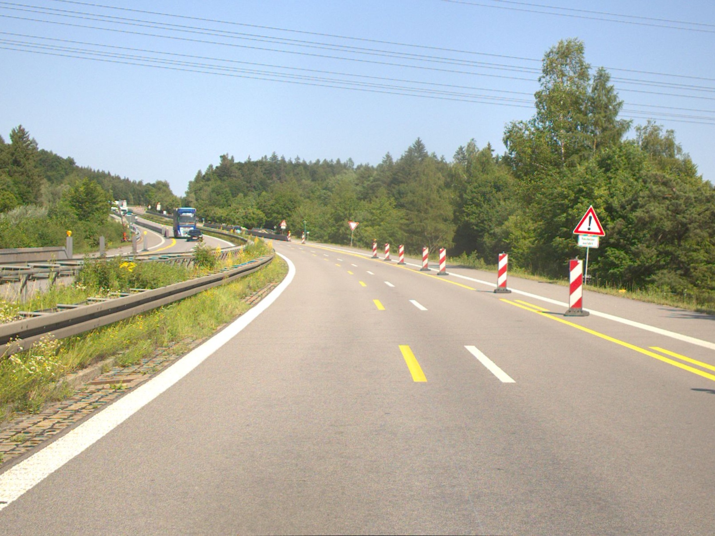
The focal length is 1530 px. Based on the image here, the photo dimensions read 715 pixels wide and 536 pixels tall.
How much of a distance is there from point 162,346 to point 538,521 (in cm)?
1268

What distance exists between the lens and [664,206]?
174 ft

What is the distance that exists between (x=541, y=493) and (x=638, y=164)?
201 ft

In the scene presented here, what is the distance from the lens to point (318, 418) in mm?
12882

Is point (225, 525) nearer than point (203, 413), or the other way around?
point (225, 525)

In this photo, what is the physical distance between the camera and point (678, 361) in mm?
19015

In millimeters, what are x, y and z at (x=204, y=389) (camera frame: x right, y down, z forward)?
(-1513, 1199, 15198)

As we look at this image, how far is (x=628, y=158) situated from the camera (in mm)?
69366

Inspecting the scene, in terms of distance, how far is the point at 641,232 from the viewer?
2435 inches

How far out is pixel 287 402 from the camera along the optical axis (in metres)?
14.2

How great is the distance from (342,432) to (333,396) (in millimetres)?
2592

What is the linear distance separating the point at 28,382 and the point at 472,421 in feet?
12.9

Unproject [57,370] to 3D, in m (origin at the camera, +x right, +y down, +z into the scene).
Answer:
(-2.99, 1.02, 15.30)

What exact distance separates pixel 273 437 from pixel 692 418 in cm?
372

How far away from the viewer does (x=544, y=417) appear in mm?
12989

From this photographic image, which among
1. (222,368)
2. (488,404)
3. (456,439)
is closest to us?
(456,439)

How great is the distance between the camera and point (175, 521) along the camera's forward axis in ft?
26.6

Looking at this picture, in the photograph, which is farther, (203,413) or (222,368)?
(222,368)

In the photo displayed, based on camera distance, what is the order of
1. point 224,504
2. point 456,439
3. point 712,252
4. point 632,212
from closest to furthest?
point 224,504 → point 456,439 → point 712,252 → point 632,212

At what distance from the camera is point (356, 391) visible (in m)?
15.3

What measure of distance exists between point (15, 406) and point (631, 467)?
5.52 m

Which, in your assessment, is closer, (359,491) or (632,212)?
(359,491)

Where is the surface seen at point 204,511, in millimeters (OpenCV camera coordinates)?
(-845, 1335, 8460)
